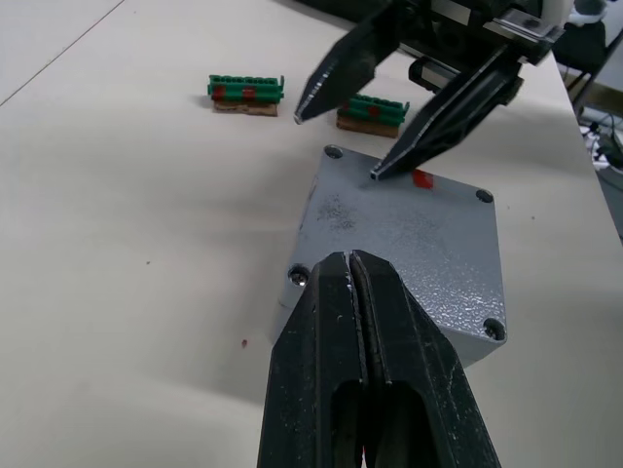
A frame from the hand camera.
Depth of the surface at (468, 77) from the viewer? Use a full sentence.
The surface at (468, 77) sits 14.6cm from the camera.

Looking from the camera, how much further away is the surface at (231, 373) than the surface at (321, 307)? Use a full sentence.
Along the optical axis, the surface at (231, 373) is offset behind the surface at (321, 307) by 7.6cm.

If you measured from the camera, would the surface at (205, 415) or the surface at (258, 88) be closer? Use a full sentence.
Of the two, the surface at (205, 415) and the surface at (258, 88), the one nearest the camera is the surface at (205, 415).

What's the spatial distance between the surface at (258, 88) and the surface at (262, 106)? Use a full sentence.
The surface at (258, 88) and the surface at (262, 106) are 1.4cm apart.

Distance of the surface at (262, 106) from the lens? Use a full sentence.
Along the camera's viewing axis, the surface at (262, 106) is 23.7cm out.

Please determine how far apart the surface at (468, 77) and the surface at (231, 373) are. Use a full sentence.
A straight line from the surface at (468, 77) to the surface at (231, 373) would be 14.5cm long.

